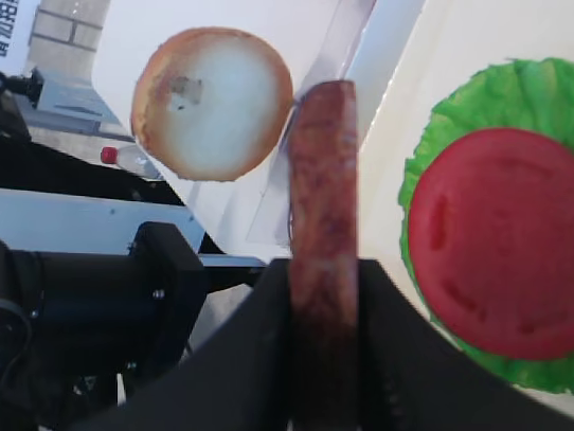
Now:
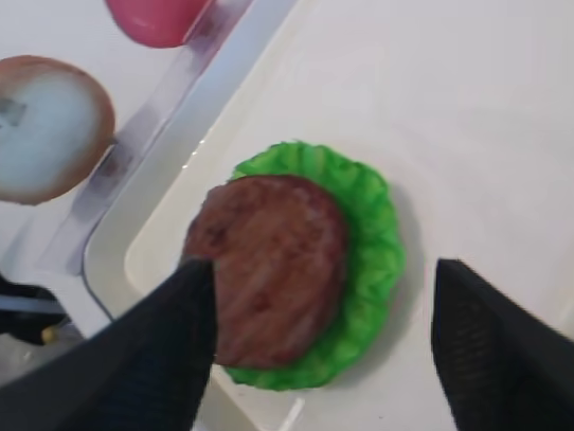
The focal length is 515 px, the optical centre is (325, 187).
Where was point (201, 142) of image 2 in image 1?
[390, 83]
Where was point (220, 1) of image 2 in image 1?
out of view
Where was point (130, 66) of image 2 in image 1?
[298, 15]
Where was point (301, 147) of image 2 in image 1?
[519, 67]
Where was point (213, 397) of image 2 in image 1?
hidden
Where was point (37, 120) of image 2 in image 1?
[216, 94]
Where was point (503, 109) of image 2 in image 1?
out of view
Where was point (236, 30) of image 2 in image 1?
out of view
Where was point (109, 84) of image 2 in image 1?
[280, 41]
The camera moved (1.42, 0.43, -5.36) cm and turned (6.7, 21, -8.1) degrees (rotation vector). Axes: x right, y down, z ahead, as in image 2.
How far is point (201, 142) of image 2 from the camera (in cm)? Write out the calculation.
Same point in image 1: (390, 83)
Lens distortion: small
With the camera's turn undone = (390, 83) rotated by (-6.7, -21, 8.1) degrees = (209, 140)
Parallax in x = 209 - 201 = 8 px, too small to triangulate
Depth ≈ 32.7 cm
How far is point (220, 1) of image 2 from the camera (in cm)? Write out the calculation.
Same point in image 1: out of view, so can't triangulate
Depth ≈ 34.5 cm
